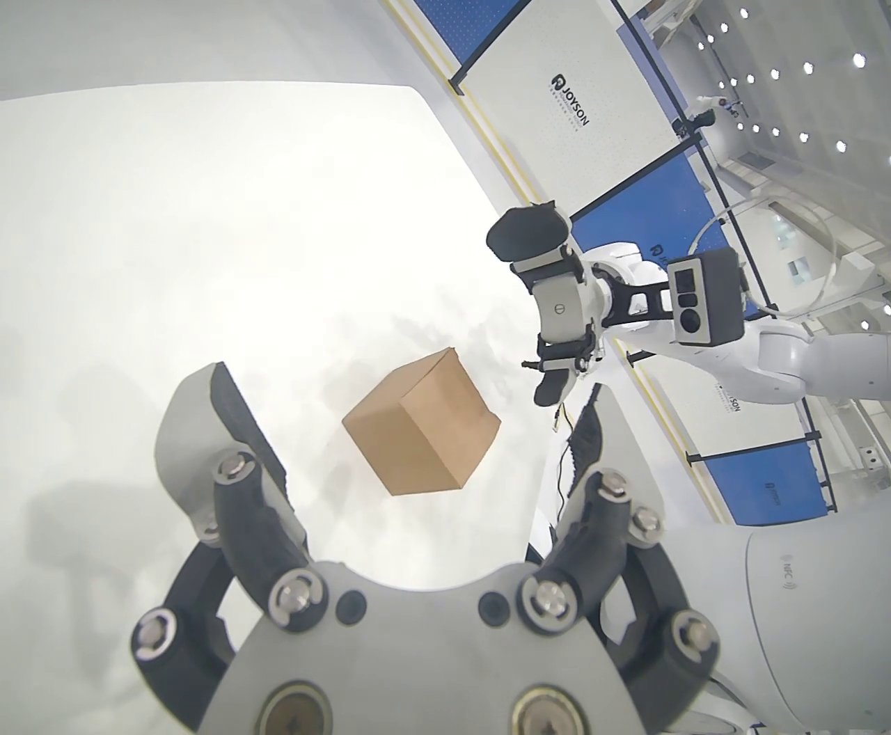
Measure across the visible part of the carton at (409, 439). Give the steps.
True size ≈ 11.0 cm
Edge pixels: (370, 465), (480, 395)
Size in the image = √((480 - 370)² + (465 - 395)²) = 130 px
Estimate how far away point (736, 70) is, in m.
2.923
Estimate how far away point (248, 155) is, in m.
0.294
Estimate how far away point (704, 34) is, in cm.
284.3
